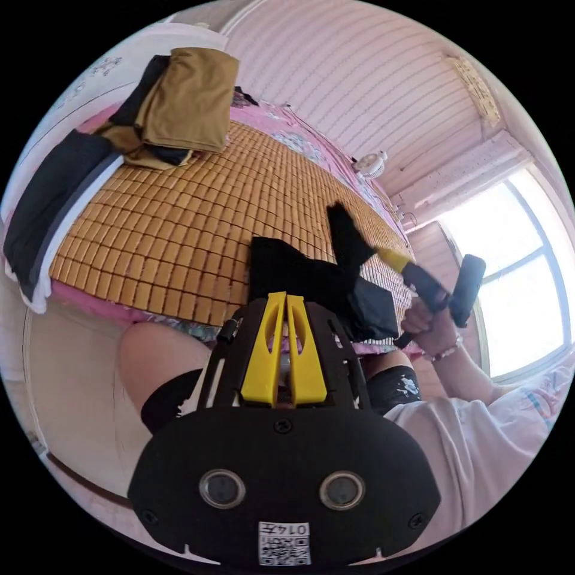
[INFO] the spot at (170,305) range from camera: 20.6 centimetres
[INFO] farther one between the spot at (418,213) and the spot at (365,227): The spot at (418,213)
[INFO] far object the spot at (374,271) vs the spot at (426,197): The spot at (426,197)
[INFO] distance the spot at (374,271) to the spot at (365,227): 25.0 centimetres
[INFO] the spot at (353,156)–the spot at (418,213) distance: 103.3 centimetres
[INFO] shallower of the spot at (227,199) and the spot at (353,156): The spot at (227,199)
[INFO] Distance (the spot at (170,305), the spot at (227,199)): 25.0 centimetres
